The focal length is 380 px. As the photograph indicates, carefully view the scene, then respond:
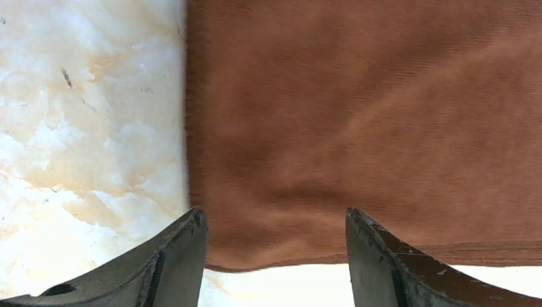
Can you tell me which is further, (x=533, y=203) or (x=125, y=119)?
(x=533, y=203)

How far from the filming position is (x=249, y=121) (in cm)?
18.8

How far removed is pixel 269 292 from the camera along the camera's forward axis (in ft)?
0.694

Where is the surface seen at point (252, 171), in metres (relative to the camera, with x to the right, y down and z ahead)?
(-0.009, 0.009, 0.193)

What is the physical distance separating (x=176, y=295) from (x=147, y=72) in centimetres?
11.3

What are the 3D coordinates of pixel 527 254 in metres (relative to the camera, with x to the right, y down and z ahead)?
(0.152, 0.060, 0.220)

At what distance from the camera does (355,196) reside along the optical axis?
20.1cm

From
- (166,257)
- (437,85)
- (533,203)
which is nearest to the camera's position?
(166,257)

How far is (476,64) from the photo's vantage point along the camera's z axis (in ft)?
0.627

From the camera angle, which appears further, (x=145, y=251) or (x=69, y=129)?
(x=69, y=129)

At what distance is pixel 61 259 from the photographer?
0.644ft

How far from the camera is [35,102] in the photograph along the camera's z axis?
0.582ft

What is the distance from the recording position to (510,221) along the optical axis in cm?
21.4

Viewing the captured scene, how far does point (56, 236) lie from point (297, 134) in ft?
0.436

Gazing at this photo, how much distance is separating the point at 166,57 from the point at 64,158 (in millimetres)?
70

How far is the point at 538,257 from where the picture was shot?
0.727 ft

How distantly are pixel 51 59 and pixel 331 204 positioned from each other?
0.494 ft

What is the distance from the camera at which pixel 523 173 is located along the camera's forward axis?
208mm

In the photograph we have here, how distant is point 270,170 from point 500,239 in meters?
0.141

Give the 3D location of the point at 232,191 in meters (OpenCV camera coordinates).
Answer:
(-0.020, 0.019, 0.195)

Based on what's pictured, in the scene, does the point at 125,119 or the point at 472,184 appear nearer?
the point at 125,119

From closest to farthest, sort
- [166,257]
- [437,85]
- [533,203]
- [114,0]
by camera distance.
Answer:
[166,257]
[114,0]
[437,85]
[533,203]

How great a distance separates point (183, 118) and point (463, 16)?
144mm
